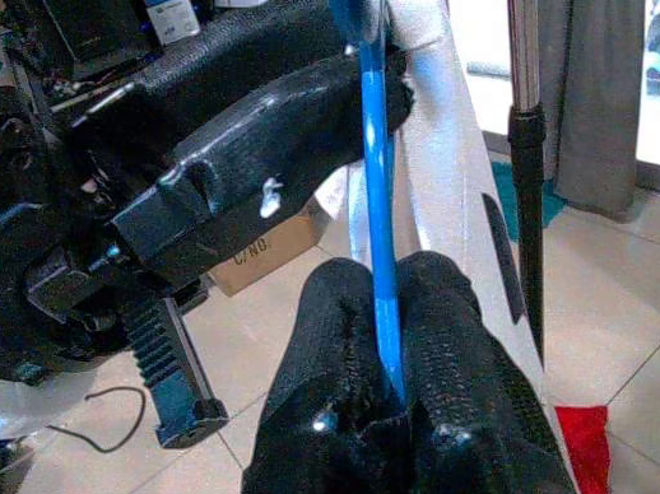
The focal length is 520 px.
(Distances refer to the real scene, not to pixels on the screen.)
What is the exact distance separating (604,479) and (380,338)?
0.95m

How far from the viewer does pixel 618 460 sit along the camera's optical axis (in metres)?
0.86

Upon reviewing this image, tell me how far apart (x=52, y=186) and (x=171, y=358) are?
0.05 m

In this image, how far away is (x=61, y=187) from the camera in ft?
0.36

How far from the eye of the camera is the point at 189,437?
0.12 meters

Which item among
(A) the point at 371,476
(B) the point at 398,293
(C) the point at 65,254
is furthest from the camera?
(C) the point at 65,254

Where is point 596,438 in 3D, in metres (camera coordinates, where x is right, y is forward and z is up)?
(0.464, 0.868, -0.332)

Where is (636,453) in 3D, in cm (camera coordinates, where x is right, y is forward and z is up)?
(52.7, 85.6, -35.6)

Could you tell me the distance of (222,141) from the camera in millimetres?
100

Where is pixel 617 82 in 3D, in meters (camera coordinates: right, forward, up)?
(0.596, 1.019, 0.343)

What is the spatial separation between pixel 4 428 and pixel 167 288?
0.181 ft

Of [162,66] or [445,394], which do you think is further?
[162,66]

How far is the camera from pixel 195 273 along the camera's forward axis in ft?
0.41

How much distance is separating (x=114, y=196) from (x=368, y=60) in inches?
2.97

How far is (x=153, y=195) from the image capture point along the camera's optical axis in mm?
109

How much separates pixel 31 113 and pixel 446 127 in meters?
0.10

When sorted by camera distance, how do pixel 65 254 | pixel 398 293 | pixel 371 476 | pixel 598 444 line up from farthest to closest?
pixel 598 444
pixel 65 254
pixel 398 293
pixel 371 476

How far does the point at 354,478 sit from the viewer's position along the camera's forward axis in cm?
5.9

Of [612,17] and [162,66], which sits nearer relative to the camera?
[162,66]

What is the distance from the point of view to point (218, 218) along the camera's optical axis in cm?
10.7

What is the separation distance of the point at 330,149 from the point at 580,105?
1169mm

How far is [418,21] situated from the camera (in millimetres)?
104
